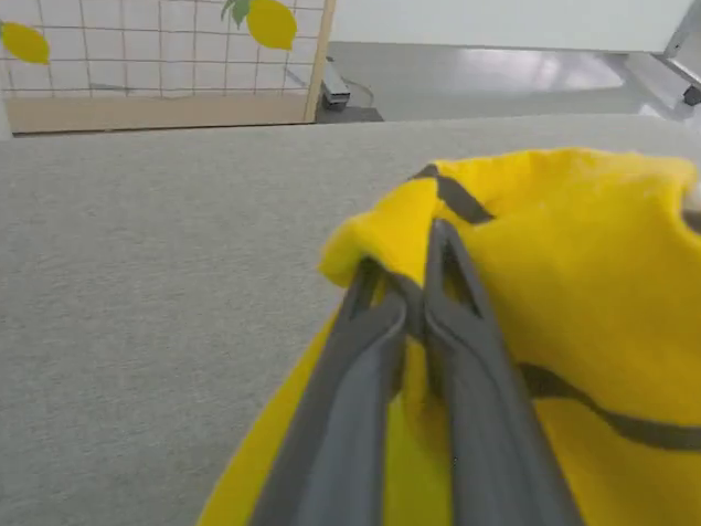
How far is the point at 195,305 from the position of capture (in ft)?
0.891

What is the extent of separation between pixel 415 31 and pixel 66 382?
1102 millimetres

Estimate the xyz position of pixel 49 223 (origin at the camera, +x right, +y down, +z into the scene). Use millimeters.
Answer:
(-156, -21, 289)

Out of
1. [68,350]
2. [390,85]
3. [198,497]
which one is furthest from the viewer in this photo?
[390,85]

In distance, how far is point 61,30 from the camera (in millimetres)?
731

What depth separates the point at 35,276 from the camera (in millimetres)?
266

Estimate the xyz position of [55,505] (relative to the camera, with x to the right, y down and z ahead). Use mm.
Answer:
(-103, 85, 205)

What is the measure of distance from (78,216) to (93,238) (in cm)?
2.0

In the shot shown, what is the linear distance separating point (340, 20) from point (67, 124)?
0.546 metres

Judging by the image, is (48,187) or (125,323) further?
(48,187)

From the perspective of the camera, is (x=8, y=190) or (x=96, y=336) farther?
(x=8, y=190)

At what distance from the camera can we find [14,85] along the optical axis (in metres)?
0.770

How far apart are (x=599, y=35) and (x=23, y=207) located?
4.874 feet

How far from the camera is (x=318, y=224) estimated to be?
0.327 metres

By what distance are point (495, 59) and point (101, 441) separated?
139.7cm

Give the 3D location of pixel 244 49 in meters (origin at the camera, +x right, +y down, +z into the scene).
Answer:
(-0.170, -0.344, 0.844)

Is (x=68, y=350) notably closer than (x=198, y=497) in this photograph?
No

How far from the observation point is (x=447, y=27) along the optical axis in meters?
1.163

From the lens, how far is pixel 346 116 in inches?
41.18

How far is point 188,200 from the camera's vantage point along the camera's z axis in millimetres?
322

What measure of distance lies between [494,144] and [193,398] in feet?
1.030

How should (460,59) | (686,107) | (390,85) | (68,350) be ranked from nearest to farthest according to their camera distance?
(68,350)
(390,85)
(460,59)
(686,107)

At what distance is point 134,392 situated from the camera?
9.34 inches
